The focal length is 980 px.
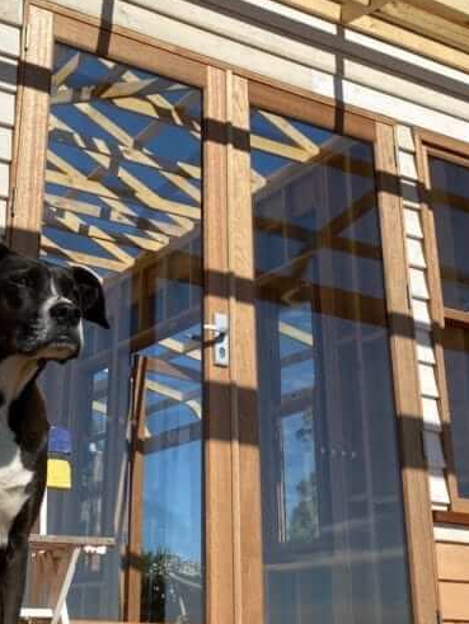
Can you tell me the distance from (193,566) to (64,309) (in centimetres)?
245

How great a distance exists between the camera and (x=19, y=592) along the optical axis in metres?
1.67

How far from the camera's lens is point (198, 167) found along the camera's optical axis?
4.41 metres

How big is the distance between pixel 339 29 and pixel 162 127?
4.28 ft

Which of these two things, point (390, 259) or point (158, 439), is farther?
point (390, 259)

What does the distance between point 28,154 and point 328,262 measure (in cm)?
160

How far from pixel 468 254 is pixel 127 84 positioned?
2137mm

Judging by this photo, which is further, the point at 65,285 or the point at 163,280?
the point at 163,280

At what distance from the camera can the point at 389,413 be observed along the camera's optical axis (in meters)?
4.73

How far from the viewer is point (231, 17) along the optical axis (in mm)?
4706

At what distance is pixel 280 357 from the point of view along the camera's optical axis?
444 cm

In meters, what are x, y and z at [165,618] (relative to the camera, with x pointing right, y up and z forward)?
(-0.27, -1.15, 3.84)

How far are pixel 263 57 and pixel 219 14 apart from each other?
0.31 m

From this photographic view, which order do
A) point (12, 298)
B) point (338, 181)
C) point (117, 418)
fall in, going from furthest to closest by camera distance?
1. point (338, 181)
2. point (117, 418)
3. point (12, 298)

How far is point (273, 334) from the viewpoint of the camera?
443 centimetres

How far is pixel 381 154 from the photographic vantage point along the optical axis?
5.07 meters

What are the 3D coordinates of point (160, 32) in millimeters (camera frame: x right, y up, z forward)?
(-337, 1292, 4447)

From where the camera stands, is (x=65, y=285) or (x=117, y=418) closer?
(x=65, y=285)

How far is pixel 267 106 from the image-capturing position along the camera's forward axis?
15.4ft

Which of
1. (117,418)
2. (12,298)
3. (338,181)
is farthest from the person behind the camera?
(338,181)

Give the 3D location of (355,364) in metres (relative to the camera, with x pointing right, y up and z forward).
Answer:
(0.56, -0.24, 4.72)

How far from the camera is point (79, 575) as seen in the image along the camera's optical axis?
371 centimetres

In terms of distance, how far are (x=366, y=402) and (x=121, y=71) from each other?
1895mm
